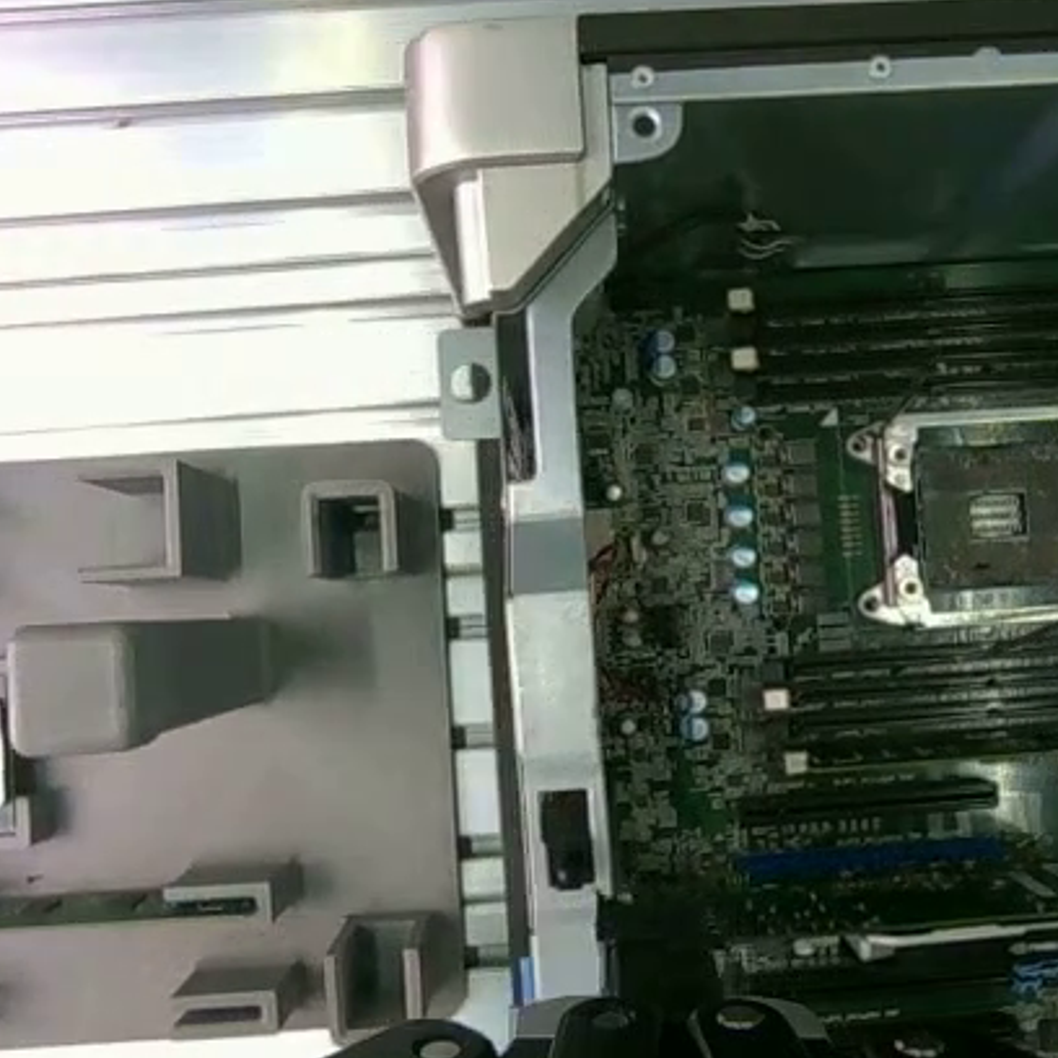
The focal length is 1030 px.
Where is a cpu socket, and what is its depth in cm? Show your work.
Pixel: (986, 491)
Endpoints: (979, 412), (992, 619)
Apparent span = √((992 − 979)² + (619 − 412)²) = 207 px
Actual span ≈ 7.3 cm
Distance = focal length × actual span ÷ apparent span = 1030 × 7.3 ÷ 207 = 36.3 cm
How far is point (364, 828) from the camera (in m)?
0.365
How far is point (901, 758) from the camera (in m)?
0.356
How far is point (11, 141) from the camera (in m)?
0.377
